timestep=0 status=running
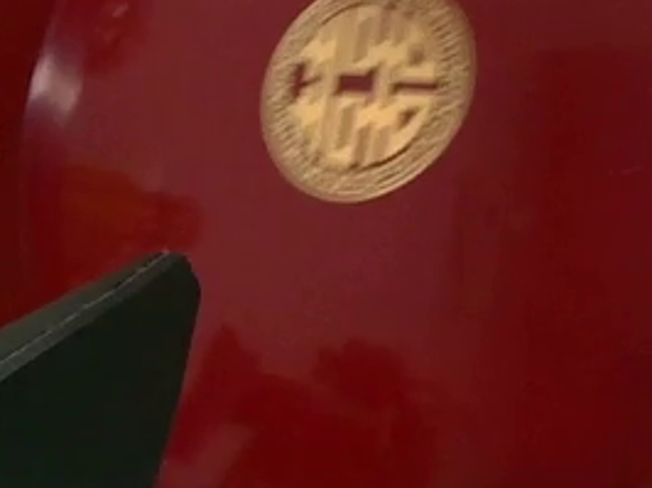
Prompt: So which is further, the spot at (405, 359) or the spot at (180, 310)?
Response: The spot at (405, 359)

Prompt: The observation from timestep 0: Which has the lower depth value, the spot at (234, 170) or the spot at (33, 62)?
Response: The spot at (234, 170)

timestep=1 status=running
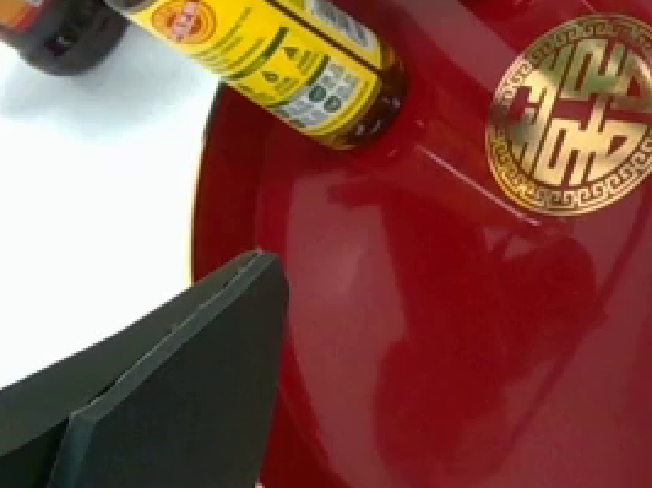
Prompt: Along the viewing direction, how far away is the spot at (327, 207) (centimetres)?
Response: 35.9 centimetres

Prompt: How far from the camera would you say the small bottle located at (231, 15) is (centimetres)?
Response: 29.8 centimetres

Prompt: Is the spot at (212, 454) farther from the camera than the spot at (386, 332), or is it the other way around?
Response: The spot at (386, 332)

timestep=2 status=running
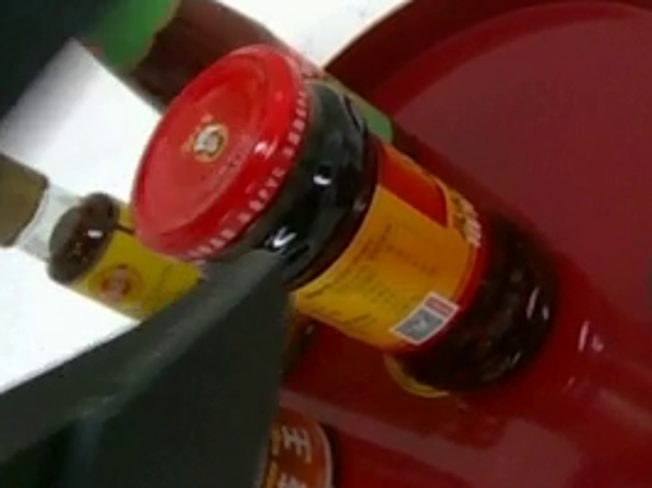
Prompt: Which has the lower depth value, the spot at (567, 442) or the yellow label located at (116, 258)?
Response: The spot at (567, 442)

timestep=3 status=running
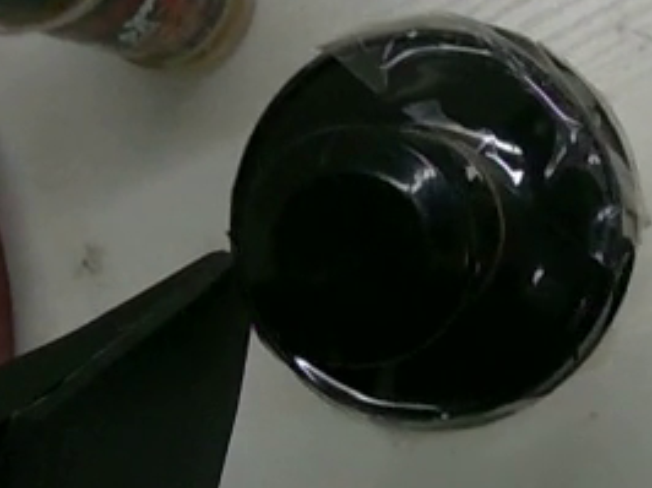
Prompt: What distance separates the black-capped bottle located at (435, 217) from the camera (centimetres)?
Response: 10.9 centimetres

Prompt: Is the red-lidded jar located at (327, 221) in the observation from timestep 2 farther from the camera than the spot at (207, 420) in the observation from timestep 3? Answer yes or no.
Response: Yes

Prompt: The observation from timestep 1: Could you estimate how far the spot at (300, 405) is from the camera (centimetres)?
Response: 33.6 centimetres

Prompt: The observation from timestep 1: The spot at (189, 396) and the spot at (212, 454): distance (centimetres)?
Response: 1.2 centimetres

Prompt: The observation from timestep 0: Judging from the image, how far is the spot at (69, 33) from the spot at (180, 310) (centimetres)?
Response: 23.9 centimetres

